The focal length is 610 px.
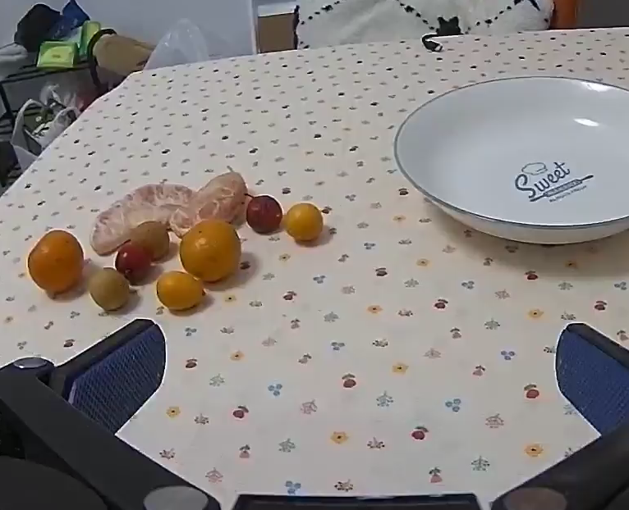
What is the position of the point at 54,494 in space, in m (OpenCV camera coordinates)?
(-0.028, 0.026, 0.058)

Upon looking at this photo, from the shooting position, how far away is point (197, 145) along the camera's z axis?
54.9cm

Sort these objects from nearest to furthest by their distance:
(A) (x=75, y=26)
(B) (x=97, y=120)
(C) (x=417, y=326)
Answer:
(C) (x=417, y=326), (B) (x=97, y=120), (A) (x=75, y=26)

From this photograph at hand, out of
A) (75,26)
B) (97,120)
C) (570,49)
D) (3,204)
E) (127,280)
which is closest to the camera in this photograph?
(127,280)

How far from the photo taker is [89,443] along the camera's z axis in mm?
71

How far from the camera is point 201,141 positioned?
55.7 cm

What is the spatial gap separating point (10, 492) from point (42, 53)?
6.945ft

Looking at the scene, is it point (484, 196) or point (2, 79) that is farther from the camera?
point (2, 79)

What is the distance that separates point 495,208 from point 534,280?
69 millimetres

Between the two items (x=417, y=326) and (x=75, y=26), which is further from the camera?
(x=75, y=26)

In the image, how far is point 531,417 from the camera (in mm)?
265

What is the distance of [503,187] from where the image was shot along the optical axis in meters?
0.407

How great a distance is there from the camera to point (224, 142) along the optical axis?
1.785 feet

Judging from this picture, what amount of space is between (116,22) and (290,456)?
204.4cm

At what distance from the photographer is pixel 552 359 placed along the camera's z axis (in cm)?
29.0

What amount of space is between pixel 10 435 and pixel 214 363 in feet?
0.824

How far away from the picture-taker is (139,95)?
0.688 meters

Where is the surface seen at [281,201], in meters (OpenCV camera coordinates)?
(-0.024, -0.039, 0.449)

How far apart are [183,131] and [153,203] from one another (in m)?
0.157

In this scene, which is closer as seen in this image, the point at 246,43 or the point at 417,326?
the point at 417,326

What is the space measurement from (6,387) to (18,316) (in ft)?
1.140

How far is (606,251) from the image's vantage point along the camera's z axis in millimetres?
341

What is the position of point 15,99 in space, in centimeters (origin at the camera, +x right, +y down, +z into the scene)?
(-119.1, -57.7, 215.7)
